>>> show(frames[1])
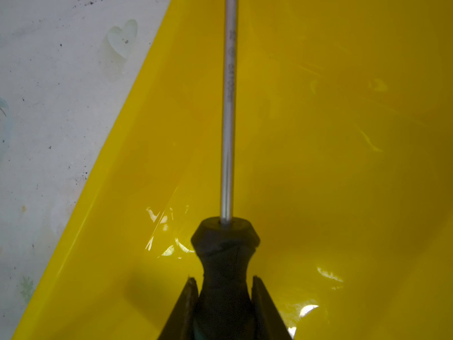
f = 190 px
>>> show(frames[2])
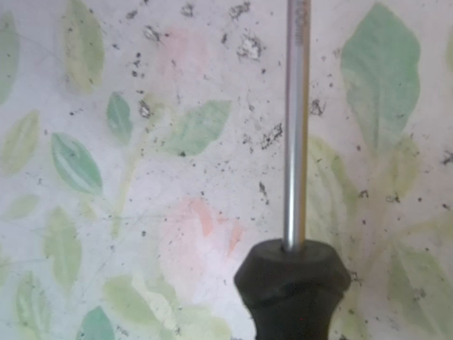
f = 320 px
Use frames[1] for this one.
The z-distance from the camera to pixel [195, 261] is 0.146 m.
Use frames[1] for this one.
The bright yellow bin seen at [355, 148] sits 0.120 m from the camera.
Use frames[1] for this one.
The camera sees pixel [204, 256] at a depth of 0.074 m.
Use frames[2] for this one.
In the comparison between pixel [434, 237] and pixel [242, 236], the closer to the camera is pixel [434, 237].
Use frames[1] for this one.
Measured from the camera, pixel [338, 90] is 0.121 m away.
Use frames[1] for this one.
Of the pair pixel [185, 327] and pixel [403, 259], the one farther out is pixel [403, 259].
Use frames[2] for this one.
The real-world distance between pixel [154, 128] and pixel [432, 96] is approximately 0.119 m.
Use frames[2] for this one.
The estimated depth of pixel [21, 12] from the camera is 0.182 m.
